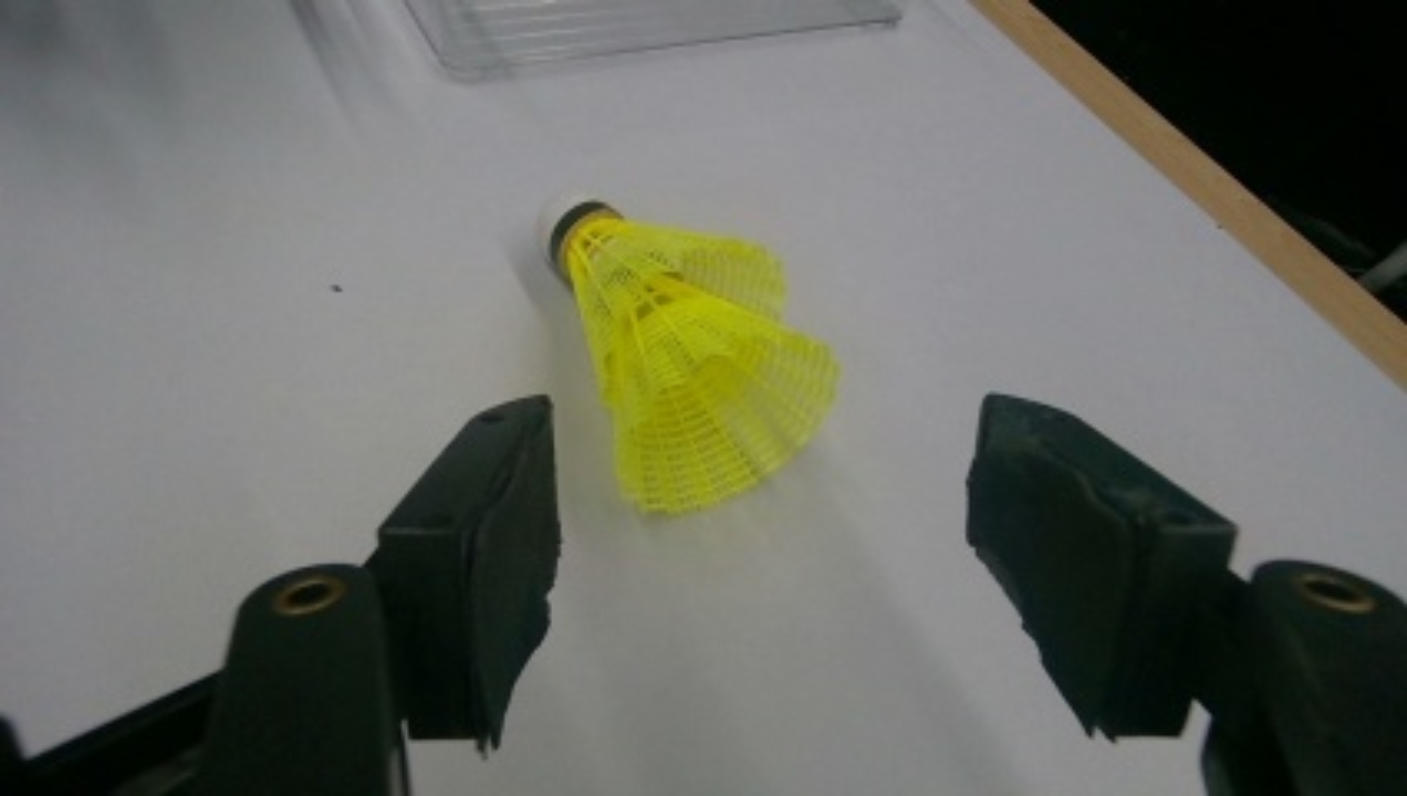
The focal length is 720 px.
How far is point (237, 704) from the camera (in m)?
0.054
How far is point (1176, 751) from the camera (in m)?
0.201
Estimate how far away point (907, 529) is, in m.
0.220
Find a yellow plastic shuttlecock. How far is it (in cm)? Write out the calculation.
Location: (741, 406)
Opposite edges: (666, 226), (748, 485)
Apparent span = √((748 - 666)² + (485 - 226)²) = 272 px
True span ≈ 7.9 cm
Distance = focal length × true span / apparent span = 720 × 7.9 / 272 = 20.9 cm
